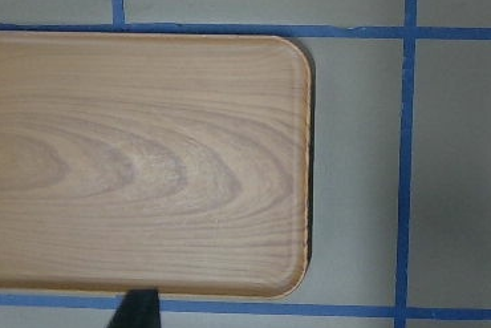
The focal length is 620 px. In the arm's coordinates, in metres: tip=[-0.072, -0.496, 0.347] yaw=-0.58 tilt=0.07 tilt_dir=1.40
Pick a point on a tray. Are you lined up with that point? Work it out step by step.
Tray: at (120, 160)
Going straight down, the gripper lands at: (326, 130)
Offset right in the picture ≈ -0.177 m
Offset up in the picture ≈ -0.023 m
Picture right, in the arm's axes = (cos(yaw), sin(yaw)) = (cos(-0.58), sin(-0.58)) = (0.836, -0.548)
Picture up, in the arm's axes = (-sin(yaw), cos(yaw)) = (0.548, 0.836)
Move = offset right × picture right + offset up × picture up = -0.177 × (0.836, -0.548) + (-0.023) × (0.548, 0.836) = (-0.161, 0.078) m
Goal = tip + move = (-0.072, -0.496) + (-0.161, 0.078) = (-0.233, -0.418) m
Length of the move = √((-0.161)² + 0.078²) = 0.179 m
Lined up (within 0.02 m)? 0.179 ≥ 0.02, so no
